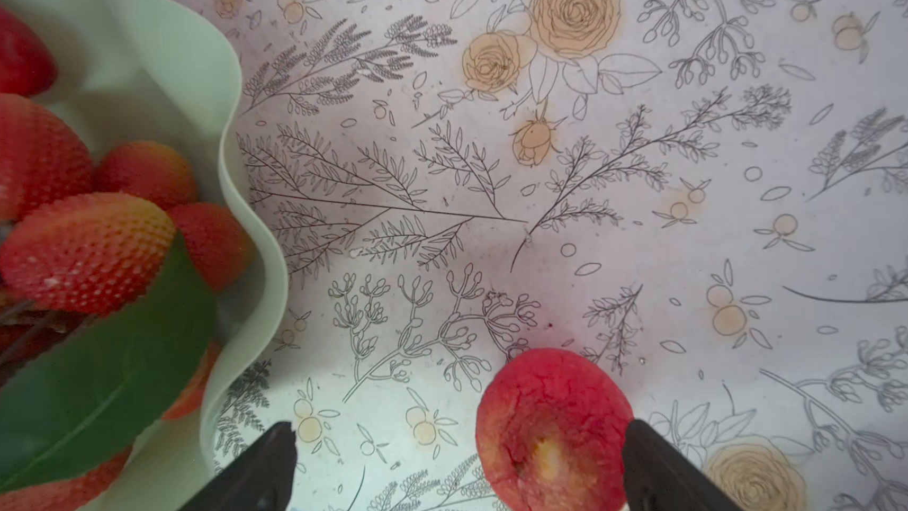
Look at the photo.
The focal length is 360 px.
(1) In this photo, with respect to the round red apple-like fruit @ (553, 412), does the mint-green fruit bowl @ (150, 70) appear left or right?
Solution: left
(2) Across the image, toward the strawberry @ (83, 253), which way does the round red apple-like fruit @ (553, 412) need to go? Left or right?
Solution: left
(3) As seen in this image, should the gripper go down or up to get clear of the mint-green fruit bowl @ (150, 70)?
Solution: down
